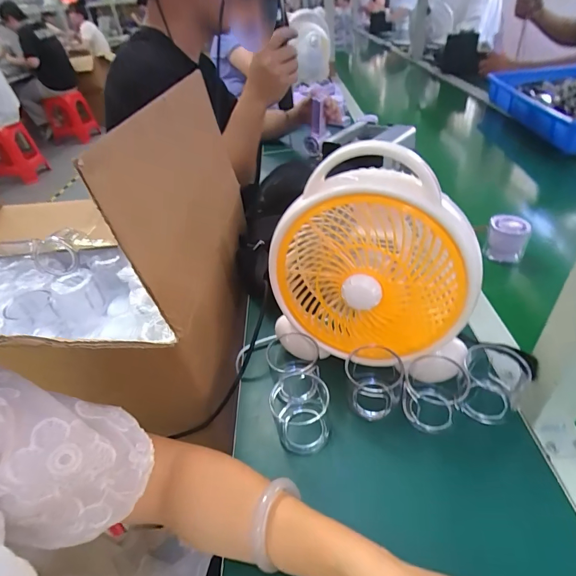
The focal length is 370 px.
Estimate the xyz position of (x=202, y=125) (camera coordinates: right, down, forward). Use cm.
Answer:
(-13.6, -25.7, 58.9)

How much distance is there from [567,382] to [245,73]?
8.002 feet

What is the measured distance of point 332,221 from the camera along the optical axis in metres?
0.484

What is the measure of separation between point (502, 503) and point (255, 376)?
29.0 centimetres

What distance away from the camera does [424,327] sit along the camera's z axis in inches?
14.78

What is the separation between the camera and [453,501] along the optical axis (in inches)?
15.49

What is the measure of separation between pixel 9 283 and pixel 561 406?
0.702 m

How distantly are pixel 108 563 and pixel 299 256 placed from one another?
0.419m

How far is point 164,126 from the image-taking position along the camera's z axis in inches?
21.90

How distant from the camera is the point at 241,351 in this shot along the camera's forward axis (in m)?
0.496

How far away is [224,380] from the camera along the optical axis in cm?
56.4

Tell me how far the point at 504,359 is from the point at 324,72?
1.751m

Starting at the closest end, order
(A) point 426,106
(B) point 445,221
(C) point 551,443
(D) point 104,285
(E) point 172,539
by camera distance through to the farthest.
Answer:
1. (B) point 445,221
2. (C) point 551,443
3. (E) point 172,539
4. (D) point 104,285
5. (A) point 426,106

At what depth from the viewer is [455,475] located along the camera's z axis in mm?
405

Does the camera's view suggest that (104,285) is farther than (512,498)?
Yes

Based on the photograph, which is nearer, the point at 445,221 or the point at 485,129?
the point at 445,221

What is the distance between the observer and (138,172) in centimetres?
66.7

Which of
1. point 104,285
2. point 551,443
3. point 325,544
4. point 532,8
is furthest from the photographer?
point 532,8

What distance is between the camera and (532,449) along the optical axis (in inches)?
14.84

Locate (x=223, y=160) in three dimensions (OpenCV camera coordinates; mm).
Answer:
(-113, -225, 657)

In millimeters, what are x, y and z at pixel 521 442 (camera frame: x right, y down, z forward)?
(242, 160, 385)

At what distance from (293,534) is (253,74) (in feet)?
2.591

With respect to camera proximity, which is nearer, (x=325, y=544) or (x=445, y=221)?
(x=325, y=544)
